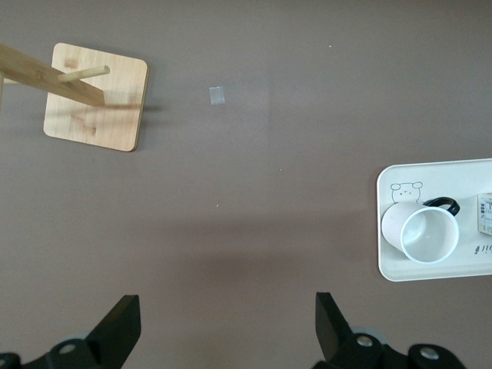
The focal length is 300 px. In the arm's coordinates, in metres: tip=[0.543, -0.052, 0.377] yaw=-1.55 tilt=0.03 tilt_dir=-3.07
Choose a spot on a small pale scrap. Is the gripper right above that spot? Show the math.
Small pale scrap: pixel (217, 99)
Where the gripper would land: (242, 197)
Gap right in the picture ≈ -0.039 m
Gap up in the picture ≈ 0.175 m
Picture right, in the arm's axes = (cos(yaw), sin(yaw)) = (cos(-1.55), sin(-1.55)) = (0.021, -1.000)
Picture up, in the arm's axes = (-sin(yaw), cos(yaw)) = (1.000, 0.021)
Move = gap right * picture right + gap up * picture up = -0.039 * (0.021, -1.000) + 0.175 * (1.000, 0.021) = (0.174, 0.043) m
Goal = tip + move = (0.543, -0.052) + (0.174, 0.043) = (0.717, -0.009) m
Distance to move = sqrt(0.174^2 + 0.043^2) = 0.179 m
Lined up (within 0.02 m)? 0.179 >= 0.02, so no
